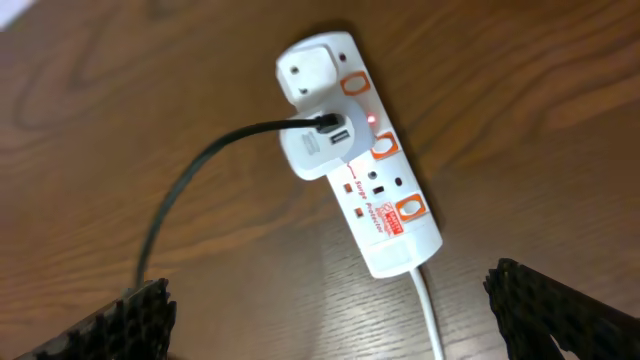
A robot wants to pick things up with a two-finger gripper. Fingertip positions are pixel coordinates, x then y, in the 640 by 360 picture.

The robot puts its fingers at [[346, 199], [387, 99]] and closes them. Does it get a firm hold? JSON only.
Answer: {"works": false, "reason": "slips"}

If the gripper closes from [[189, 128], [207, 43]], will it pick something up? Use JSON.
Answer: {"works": false, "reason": "misses"}

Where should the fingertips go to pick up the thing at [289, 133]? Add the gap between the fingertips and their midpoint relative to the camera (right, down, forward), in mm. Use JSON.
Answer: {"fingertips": [[305, 107], [329, 180]], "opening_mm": 63, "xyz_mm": [0, -28, 269]}

